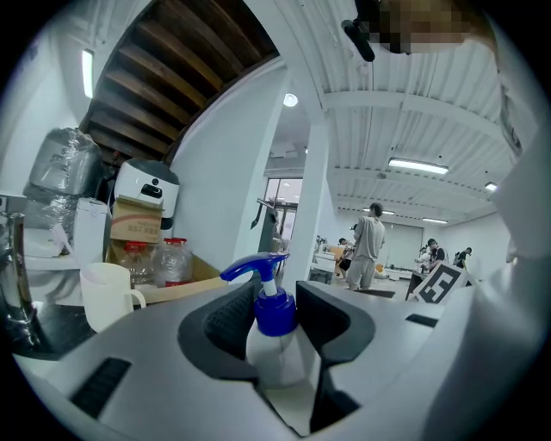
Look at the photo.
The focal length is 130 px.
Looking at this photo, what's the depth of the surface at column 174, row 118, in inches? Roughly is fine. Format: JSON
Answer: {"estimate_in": 42}
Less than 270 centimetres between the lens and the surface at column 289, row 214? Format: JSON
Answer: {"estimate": false}
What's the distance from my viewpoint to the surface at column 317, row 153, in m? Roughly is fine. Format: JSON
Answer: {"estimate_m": 1.49}
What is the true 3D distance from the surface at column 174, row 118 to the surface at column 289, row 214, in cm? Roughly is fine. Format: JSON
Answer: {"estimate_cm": 440}
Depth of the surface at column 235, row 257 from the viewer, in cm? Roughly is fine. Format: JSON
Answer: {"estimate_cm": 69}
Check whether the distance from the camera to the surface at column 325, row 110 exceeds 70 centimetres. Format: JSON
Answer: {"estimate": true}
